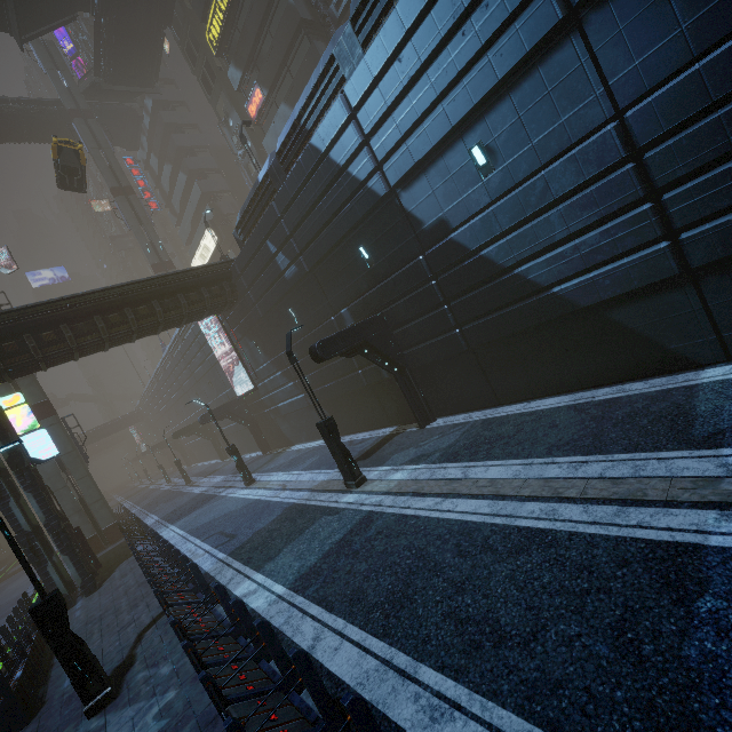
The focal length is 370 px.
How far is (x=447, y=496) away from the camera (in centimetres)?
874

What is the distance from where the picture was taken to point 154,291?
757 inches

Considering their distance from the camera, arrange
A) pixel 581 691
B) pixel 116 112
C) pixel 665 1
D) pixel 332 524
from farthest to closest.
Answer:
pixel 116 112, pixel 332 524, pixel 665 1, pixel 581 691

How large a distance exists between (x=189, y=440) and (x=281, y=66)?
4186cm

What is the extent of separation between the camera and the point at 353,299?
16.1 m

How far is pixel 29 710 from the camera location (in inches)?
332

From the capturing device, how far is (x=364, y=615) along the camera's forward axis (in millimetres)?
6258

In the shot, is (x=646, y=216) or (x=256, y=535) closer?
(x=646, y=216)

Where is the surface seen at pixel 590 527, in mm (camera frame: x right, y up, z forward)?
(3480, -2506, 5668)

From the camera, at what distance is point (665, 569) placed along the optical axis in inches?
177

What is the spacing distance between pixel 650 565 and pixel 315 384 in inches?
680

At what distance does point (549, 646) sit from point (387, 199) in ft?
41.1

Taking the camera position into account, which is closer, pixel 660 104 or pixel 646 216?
pixel 660 104

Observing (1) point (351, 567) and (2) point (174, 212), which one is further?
(2) point (174, 212)

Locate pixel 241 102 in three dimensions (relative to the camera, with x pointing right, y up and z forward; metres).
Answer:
(-11.43, 24.29, 33.72)

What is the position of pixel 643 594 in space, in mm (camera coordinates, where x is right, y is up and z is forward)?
(3277, -2696, 4324)

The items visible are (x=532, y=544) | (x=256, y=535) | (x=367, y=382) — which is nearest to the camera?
(x=532, y=544)

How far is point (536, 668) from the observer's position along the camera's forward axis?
4.12m

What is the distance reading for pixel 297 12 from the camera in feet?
75.7

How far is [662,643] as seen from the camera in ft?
12.3

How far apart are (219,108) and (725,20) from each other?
39325 millimetres

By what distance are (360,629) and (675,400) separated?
25.7 ft

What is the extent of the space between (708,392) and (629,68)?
6.87 meters
